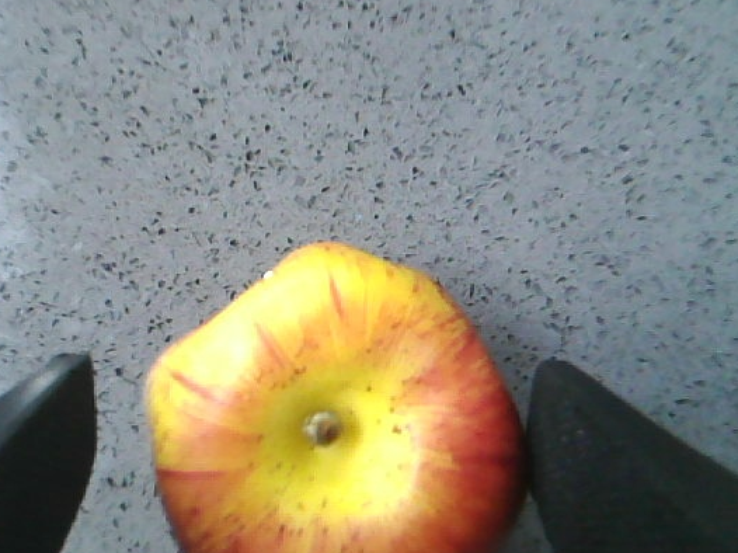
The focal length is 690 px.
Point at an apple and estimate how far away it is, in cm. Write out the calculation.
Location: (336, 428)
Edge pixels: (149, 418), (517, 418)
Size in the image = 517 − 149 = 368 px
Physical size ≈ 6.1 cm
Depth = focal length × physical size / size in the image = 690 × 6.1 / 368 = 11.4 cm
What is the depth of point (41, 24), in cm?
19.3
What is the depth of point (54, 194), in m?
0.182
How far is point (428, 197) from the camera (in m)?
0.185
